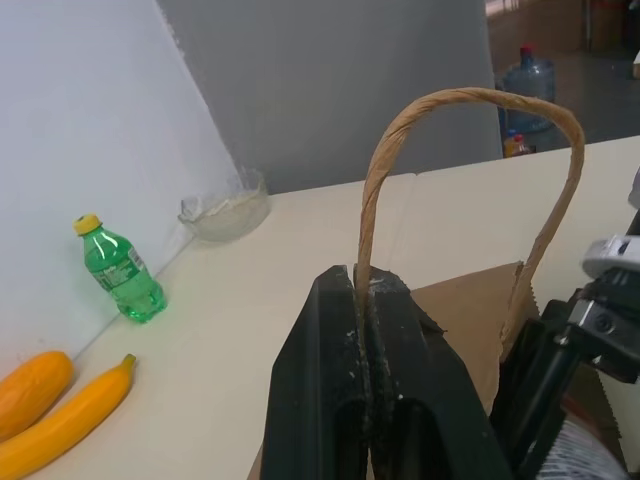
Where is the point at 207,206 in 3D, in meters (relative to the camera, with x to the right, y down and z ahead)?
(-0.214, -0.068, 0.756)

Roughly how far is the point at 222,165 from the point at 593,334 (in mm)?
783

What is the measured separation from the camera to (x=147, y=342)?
0.513 meters

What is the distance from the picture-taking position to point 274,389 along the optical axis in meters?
0.062

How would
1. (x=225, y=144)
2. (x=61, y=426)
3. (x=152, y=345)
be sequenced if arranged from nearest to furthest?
1. (x=61, y=426)
2. (x=152, y=345)
3. (x=225, y=144)

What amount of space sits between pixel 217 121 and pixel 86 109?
285 millimetres

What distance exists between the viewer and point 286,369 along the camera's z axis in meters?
0.064

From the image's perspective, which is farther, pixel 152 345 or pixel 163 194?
pixel 163 194

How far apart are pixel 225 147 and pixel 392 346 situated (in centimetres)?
85.3

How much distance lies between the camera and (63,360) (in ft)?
1.573

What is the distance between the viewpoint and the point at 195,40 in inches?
29.53

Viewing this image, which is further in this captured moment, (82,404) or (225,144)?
(225,144)

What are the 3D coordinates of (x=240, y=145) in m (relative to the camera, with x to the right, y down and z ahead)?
(-0.171, -0.207, 0.850)

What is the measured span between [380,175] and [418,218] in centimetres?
47.3

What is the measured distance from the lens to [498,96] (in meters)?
0.078

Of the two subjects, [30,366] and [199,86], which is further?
[199,86]

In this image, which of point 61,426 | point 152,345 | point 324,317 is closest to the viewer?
point 324,317

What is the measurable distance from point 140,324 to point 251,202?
0.862ft

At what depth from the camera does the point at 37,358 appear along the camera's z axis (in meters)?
0.472

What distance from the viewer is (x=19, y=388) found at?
0.436 m

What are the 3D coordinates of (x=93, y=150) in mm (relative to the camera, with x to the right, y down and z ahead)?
(-342, -138, 592)

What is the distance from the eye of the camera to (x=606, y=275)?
17.4 cm
